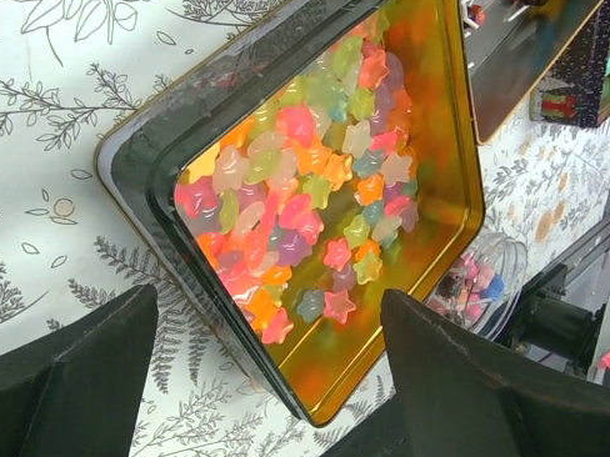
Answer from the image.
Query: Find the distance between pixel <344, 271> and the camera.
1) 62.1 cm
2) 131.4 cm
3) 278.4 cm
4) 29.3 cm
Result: 4) 29.3 cm
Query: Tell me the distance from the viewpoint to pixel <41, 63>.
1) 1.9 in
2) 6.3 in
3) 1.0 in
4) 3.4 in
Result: 2) 6.3 in
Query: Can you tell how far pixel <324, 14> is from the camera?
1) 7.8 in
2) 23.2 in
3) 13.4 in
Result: 1) 7.8 in
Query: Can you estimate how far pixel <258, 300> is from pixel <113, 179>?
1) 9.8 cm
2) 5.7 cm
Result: 1) 9.8 cm
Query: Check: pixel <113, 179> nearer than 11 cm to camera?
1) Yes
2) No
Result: 2) No
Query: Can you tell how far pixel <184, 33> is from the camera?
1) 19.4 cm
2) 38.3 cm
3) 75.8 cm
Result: 1) 19.4 cm
